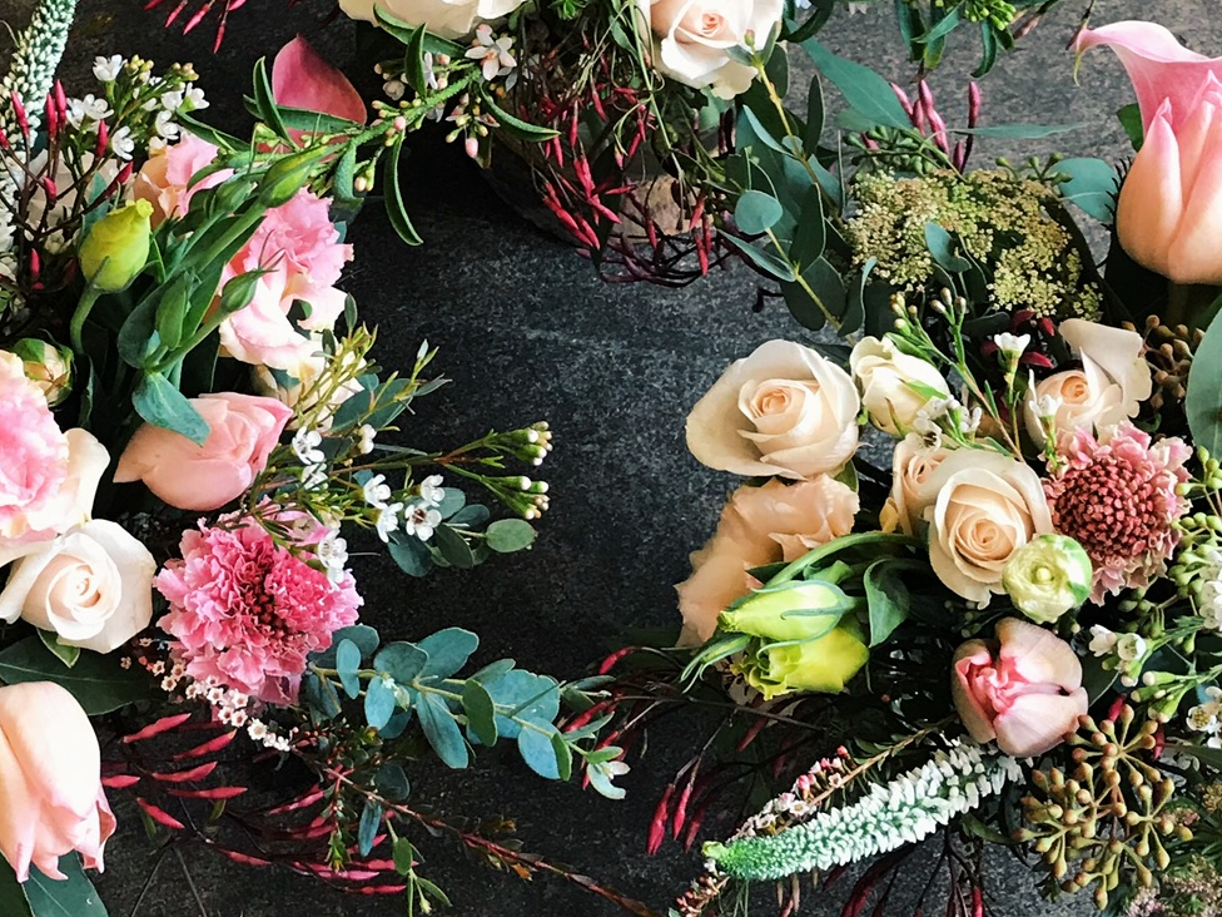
(1) What's the range from the camera to the pink tulip seen at 1190,157? In millimeters, please. Digits only.
Solution: 588
(2) What's the range from the camera to the spot at pixel 729,315? In millimeters, please. Digits only.
Solution: 848
(3) The spot at pixel 1009,665 is how far from the camera? In millimeters, please. Digits only.
Solution: 574
(4) Compute the depth of the spot at pixel 1220,608 in camera coordinates. In millimeters, please. Digits only.
Solution: 560
(5) How far back from the lens is the spot at pixel 277,603? In millimeters, please. Digits only.
Solution: 575
